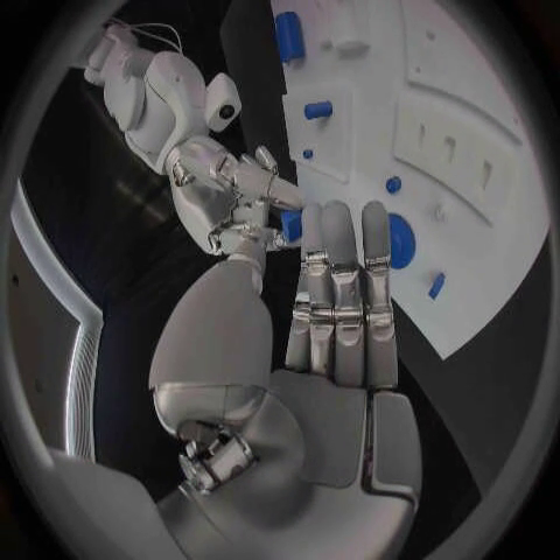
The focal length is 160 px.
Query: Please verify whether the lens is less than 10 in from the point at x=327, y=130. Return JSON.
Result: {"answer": true}
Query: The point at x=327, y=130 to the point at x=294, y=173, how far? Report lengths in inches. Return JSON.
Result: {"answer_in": 6.4}
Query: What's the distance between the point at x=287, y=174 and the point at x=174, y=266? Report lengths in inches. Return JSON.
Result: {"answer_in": 49.3}
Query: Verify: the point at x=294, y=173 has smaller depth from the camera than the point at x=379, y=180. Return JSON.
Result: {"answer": false}
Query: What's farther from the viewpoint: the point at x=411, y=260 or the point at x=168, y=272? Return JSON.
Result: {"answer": "point at x=168, y=272"}
